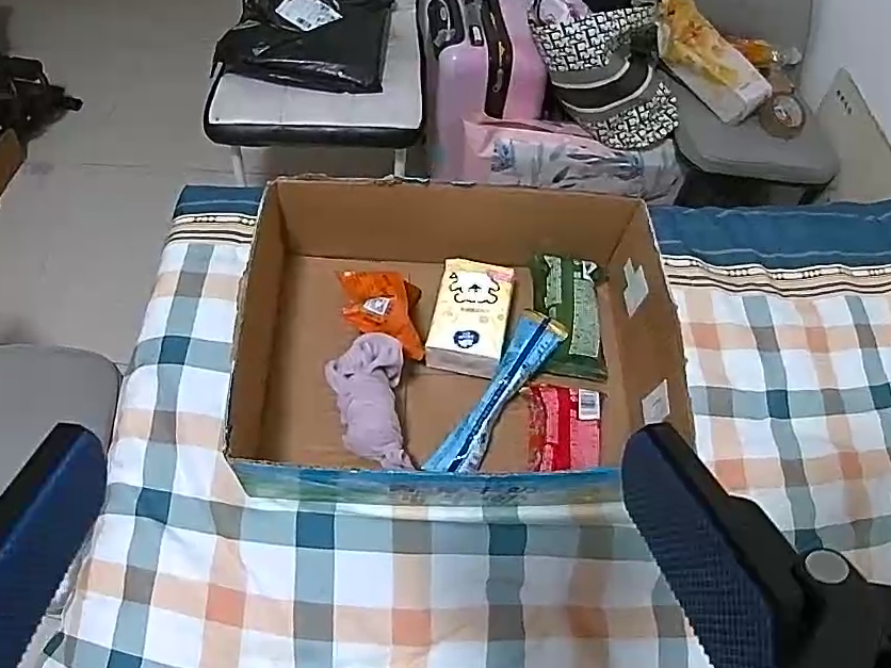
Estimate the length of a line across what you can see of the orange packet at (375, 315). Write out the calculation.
Real size ≈ 5.3 cm
Edges: (345, 318), (410, 313)
Apparent size = sqrt((410 - 345)^2 + (318 - 313)^2) = 65 px
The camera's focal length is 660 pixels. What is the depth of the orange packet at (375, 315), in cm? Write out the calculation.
Distance from the camera = focal length * real size / apparent size = 660 * 5.3 / 65 = 53.8 cm
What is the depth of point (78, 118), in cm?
186.9
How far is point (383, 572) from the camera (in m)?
0.436
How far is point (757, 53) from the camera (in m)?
1.230
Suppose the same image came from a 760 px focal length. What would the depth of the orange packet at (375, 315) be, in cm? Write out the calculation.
Distance from the camera = focal length * real size / apparent size = 760 * 5.3 / 65 = 62.0 cm
